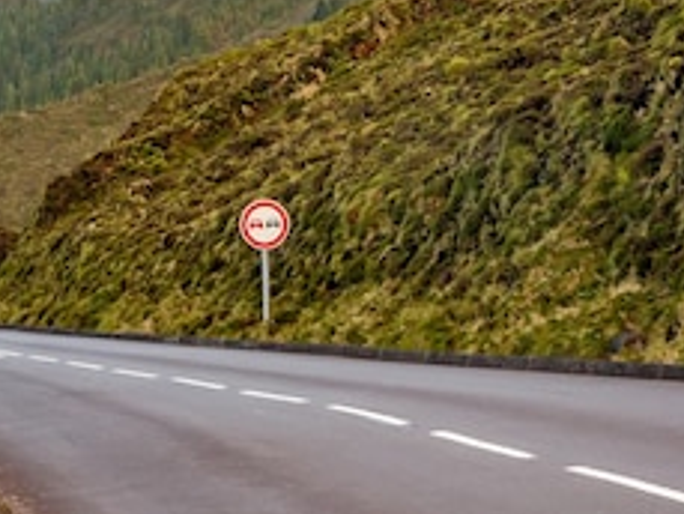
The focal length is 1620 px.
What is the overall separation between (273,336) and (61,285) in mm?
19607

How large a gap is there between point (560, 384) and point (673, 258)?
6.05 meters

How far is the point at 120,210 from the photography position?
56.0 meters

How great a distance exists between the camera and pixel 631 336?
2325cm

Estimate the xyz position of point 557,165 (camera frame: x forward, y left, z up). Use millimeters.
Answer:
(30585, -3937, 1671)

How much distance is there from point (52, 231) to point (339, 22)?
15.8 m

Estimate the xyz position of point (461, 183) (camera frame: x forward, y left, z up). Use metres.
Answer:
(33.24, -2.39, 1.47)

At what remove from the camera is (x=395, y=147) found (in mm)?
39712

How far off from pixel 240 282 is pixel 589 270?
14.5 m

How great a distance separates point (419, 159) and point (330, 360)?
39.6 ft

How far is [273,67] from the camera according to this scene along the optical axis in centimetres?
6549

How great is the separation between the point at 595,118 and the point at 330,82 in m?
29.1

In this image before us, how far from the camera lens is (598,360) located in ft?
71.8

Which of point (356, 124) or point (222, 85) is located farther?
point (222, 85)

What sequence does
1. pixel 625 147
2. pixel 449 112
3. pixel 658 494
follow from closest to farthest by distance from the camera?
pixel 658 494, pixel 625 147, pixel 449 112

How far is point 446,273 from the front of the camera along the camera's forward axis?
101 feet

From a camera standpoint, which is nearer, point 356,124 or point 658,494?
point 658,494

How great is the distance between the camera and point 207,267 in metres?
42.2

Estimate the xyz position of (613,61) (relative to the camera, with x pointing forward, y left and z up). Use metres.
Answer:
(34.08, -5.51, 3.99)

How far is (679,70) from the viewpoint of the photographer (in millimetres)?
29894

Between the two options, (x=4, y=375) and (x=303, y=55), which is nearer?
(x=4, y=375)

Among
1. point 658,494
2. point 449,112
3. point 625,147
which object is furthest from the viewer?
point 449,112

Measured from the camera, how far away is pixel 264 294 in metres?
33.9
